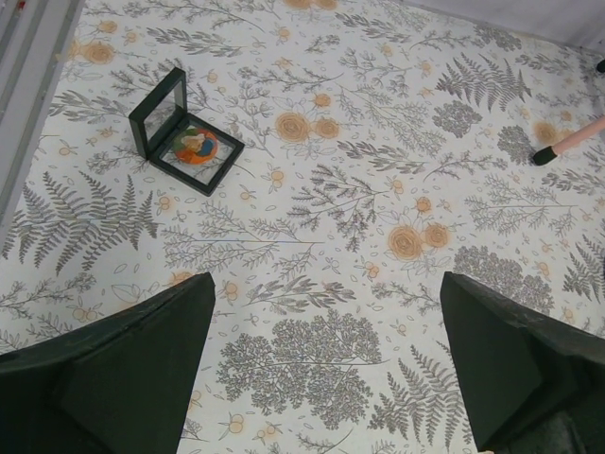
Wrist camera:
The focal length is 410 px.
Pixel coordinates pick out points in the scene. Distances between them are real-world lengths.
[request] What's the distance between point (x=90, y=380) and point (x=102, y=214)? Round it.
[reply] 35 cm
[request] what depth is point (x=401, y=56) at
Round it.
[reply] 54 cm
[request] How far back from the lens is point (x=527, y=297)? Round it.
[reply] 44 cm
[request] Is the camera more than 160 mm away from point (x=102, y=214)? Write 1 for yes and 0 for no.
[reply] 1
